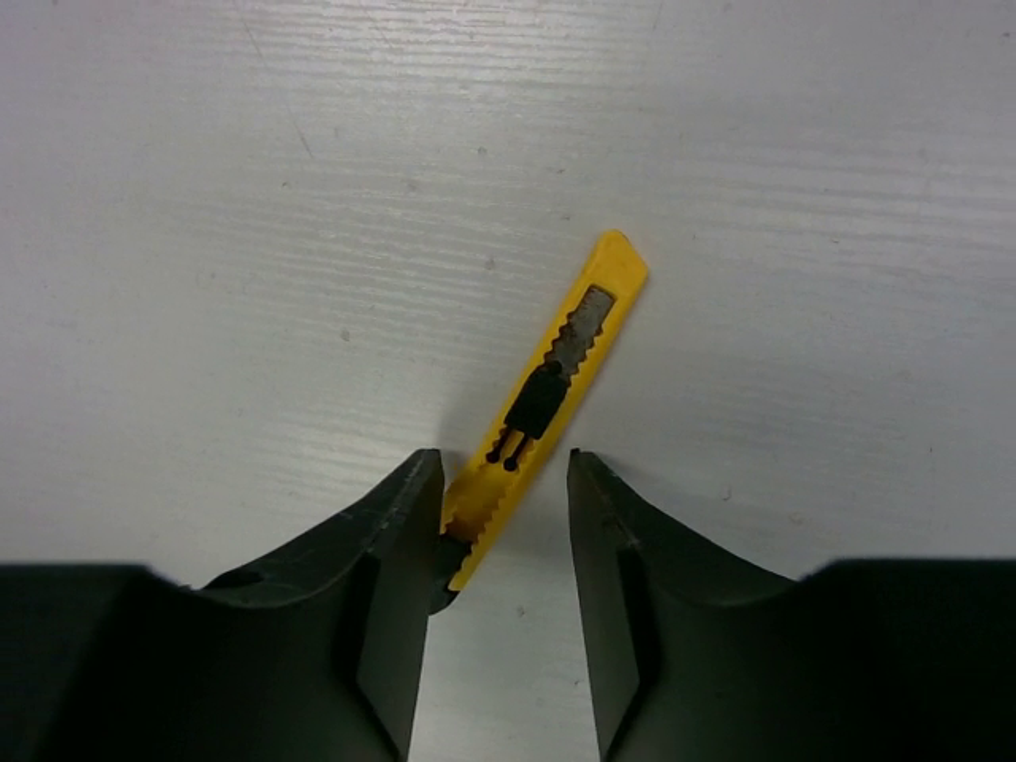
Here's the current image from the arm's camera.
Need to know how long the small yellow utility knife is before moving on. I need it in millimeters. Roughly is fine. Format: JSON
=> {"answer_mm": 91}
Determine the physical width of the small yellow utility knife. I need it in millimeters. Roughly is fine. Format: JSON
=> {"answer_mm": 14}
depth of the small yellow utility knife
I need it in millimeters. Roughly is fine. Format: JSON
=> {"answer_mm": 151}
